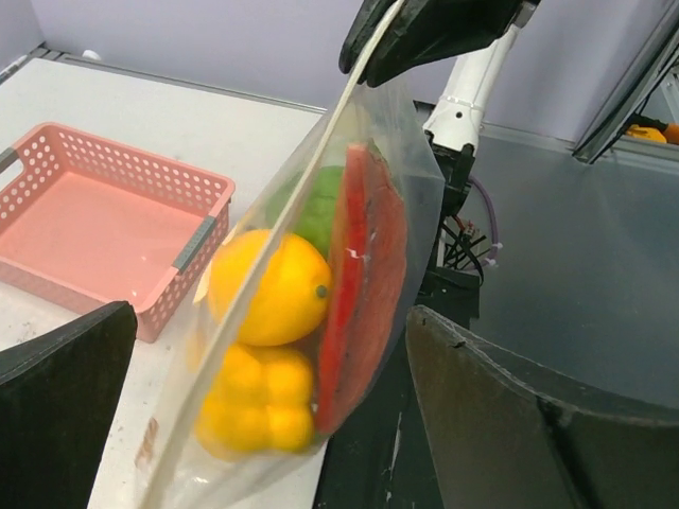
Operator: What distance along the pointing axis separates the jaws from the lemon near x=289, y=302? In centimeters, please. Reply in plain English.
Robot: Measured along the approach axis, the fingertips are short of the lemon near x=289, y=302 by 4.6 cm.
Operator: How far do I need to slide sideways to line up with the lemon near x=289, y=302? In centimeters, please. Reply in plain English.
Robot: To be in line with the lemon near x=289, y=302, the fingertips should slide 0.7 cm right.
Operator: Should the TCP slide left or right to align with the pepper near x=255, y=419? Reply in plain English.
Robot: The lateral correction needed for the pepper near x=255, y=419 is to the left.
